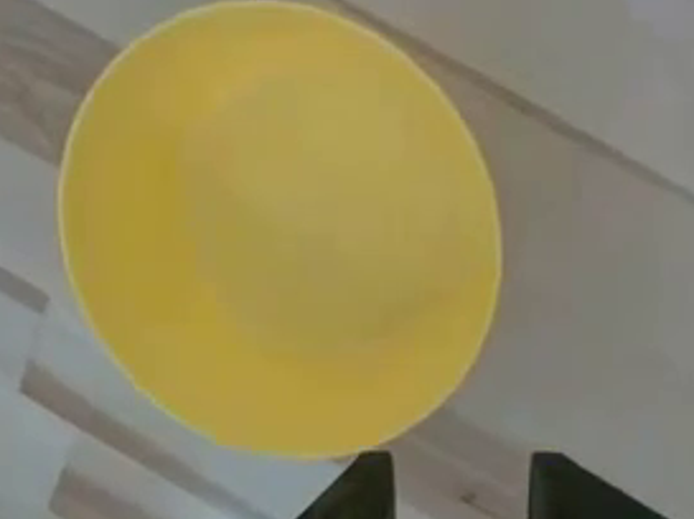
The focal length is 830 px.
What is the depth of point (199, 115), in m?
0.227
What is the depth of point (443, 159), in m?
0.222
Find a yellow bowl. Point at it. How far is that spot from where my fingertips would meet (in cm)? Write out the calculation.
Where the fingertips would meet: pixel (463, 480), depth ~ 10.9 cm
Yellow bowl: pixel (280, 204), depth ~ 23.9 cm
Ahead = object depth - fingertip depth = 23.9 - 10.9 = 13.0 cm
Right of the fingertips ~ -4.0 cm
Down from the fingertips ~ -5.7 cm
Total distance = sqrt(ahead**2 + right**2 + down**2) = sqrt(13.0**2 + (-4.0)**2 + (-5.7)**2) = 14.7 cm
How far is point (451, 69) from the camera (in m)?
0.229
